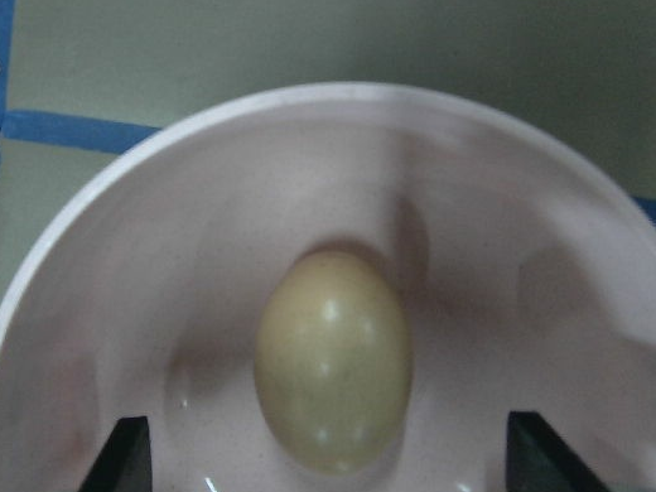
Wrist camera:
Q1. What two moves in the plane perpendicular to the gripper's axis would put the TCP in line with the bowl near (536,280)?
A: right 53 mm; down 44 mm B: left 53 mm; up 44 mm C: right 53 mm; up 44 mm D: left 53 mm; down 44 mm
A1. C

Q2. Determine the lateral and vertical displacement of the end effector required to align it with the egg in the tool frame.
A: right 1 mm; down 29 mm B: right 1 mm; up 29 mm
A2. B

